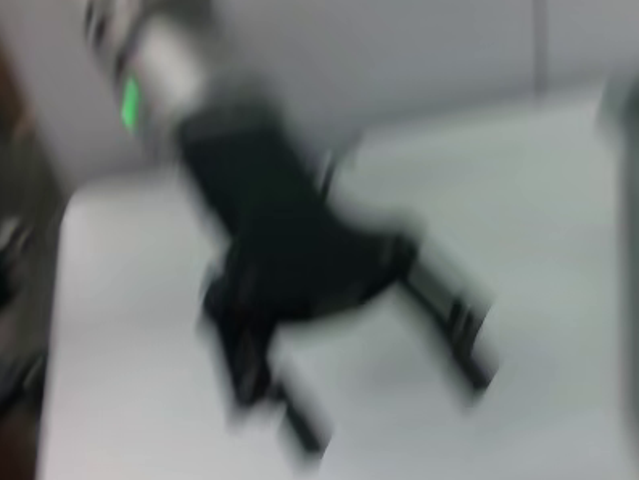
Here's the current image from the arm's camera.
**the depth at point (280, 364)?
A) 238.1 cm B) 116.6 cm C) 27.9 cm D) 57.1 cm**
D) 57.1 cm

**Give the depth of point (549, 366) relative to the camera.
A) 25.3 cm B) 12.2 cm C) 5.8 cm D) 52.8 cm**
D) 52.8 cm

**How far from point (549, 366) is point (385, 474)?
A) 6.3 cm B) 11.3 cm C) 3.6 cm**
B) 11.3 cm

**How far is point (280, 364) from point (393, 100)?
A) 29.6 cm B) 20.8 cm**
A) 29.6 cm

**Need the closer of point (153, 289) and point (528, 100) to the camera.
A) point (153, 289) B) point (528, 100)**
A) point (153, 289)

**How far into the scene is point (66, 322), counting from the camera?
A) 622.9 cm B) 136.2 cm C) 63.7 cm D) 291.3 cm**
C) 63.7 cm

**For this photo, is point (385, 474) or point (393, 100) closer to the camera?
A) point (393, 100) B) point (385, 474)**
B) point (385, 474)

